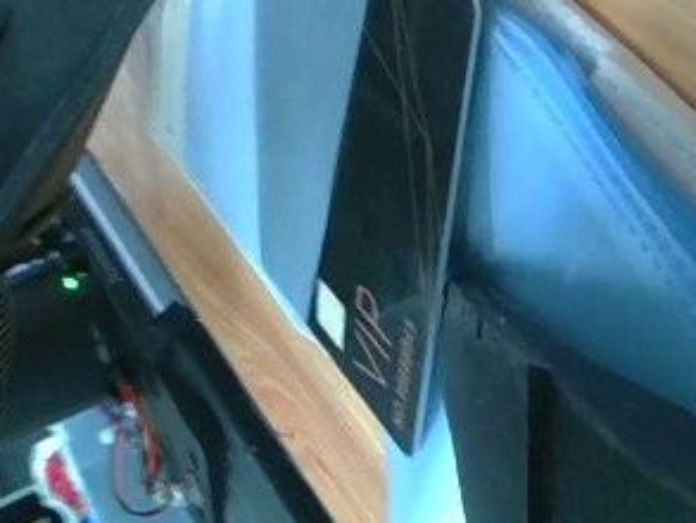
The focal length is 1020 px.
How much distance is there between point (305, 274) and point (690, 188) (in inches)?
3.36

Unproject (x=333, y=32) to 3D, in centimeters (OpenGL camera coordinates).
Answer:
(-0.2, 3.3, -14.5)

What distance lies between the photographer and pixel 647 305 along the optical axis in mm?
110

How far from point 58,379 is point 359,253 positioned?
25.7cm

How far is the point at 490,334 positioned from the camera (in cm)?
12.1

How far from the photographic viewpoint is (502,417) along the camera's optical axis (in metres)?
0.114

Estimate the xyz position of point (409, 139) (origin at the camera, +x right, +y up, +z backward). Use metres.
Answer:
(0.008, 0.016, -0.135)

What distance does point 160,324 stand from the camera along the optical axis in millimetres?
362

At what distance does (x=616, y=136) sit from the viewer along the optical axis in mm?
108

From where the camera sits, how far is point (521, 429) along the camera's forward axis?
10.6 cm

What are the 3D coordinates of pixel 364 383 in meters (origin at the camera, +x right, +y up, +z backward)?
(0.002, -0.020, -0.171)

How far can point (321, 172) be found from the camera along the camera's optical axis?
16.2 centimetres

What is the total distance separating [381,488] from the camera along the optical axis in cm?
22.9

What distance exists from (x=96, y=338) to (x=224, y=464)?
0.259ft

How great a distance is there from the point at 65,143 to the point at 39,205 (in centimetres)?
2.4

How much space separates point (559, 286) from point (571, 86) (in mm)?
25

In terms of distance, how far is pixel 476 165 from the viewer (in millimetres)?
129

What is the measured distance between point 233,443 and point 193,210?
93 millimetres
